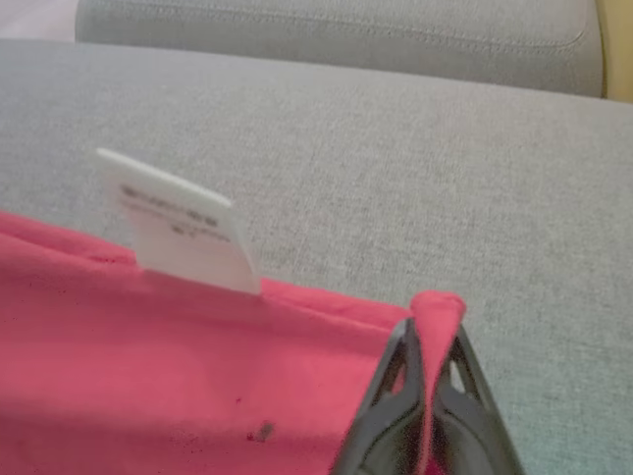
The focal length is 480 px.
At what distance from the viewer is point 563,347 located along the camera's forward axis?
0.500 ft

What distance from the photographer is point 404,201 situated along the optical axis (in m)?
0.213

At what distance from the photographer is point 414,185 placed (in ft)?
0.727

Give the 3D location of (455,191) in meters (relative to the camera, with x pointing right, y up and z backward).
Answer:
(0.063, 0.021, -0.216)

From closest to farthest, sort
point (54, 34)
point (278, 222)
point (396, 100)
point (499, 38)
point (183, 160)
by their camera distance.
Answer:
1. point (278, 222)
2. point (183, 160)
3. point (396, 100)
4. point (499, 38)
5. point (54, 34)

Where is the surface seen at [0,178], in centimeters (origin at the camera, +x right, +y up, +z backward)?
(-13.9, 2.5, -25.1)

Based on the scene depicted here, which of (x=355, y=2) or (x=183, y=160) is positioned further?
(x=355, y=2)

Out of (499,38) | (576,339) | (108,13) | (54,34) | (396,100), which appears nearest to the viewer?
(576,339)

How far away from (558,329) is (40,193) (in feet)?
0.733

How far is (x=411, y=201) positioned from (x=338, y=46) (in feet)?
1.032

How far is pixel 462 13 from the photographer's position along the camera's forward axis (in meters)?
0.459

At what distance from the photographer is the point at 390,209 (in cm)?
21.0

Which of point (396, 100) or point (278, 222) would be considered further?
point (396, 100)

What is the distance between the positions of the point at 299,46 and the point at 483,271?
0.375 m

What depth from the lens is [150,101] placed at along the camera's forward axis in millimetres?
300

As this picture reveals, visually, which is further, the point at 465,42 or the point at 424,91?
the point at 465,42

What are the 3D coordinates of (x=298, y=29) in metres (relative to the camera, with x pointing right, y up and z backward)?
(-0.013, 0.194, -0.490)

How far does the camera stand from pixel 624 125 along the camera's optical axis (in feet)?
0.869

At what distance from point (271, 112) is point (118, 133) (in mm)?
76

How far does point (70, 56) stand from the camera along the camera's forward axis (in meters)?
0.366

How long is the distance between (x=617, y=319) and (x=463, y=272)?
0.196 ft

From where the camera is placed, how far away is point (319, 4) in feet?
1.601

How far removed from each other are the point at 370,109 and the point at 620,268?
0.162m
